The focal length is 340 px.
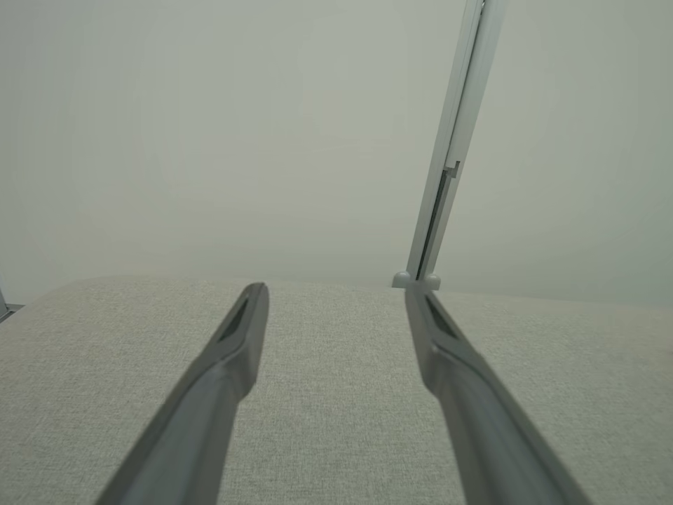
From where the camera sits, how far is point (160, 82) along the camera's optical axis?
2.090 ft

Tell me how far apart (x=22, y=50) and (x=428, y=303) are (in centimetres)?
85.8

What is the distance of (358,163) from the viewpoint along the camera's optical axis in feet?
2.33

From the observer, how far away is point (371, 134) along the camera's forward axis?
68.7 cm

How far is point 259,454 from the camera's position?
0.23 metres

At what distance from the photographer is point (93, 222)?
0.74 m

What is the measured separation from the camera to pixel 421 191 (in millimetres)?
739

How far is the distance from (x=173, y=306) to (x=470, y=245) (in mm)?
647

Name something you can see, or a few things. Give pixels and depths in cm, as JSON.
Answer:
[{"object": "post", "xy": [449, 155], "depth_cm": 71.4}]

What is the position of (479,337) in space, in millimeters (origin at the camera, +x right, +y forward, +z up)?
(159, 374, -94)

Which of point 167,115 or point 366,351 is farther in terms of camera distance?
point 167,115

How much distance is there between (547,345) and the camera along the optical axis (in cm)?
37.1

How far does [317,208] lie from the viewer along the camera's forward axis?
745mm

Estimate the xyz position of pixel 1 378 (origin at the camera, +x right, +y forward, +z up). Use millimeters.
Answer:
(-278, 275, -104)

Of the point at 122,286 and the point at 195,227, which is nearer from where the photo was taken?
the point at 122,286

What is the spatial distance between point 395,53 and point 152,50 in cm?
43.2

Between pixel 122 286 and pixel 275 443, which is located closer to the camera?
pixel 275 443

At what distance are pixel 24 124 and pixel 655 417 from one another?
1033 millimetres
